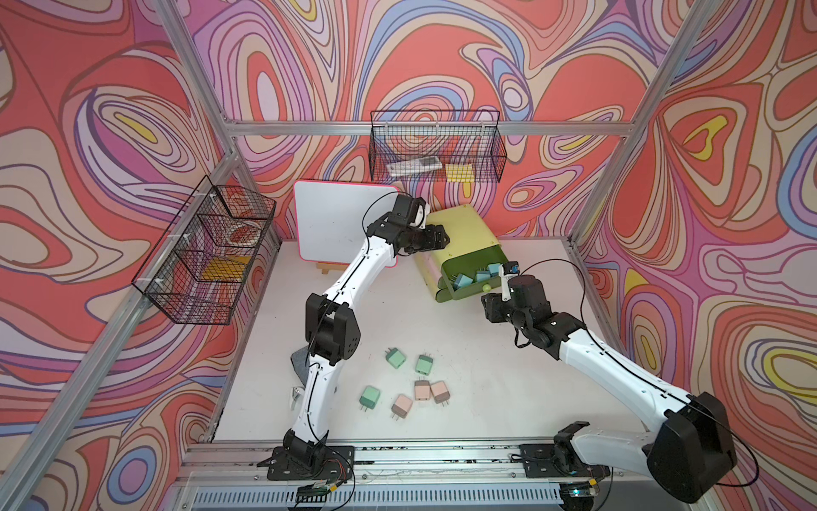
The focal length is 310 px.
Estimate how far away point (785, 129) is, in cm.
55.4
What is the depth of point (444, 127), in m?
0.886
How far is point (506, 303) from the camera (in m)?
0.732
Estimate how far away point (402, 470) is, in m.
0.744
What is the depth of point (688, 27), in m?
0.721
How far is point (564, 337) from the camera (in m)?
0.560
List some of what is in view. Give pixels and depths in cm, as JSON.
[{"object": "pink framed whiteboard", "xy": [332, 220], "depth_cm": 104.1}, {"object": "yellow sponge in back basket", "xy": [464, 172], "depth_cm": 92.8}, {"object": "yellow item in left basket", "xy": [217, 268], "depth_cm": 72.7}, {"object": "grey remote in back basket", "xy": [414, 165], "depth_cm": 90.5}]
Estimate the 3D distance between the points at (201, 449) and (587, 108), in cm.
139.0
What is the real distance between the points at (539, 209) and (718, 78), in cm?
55.6
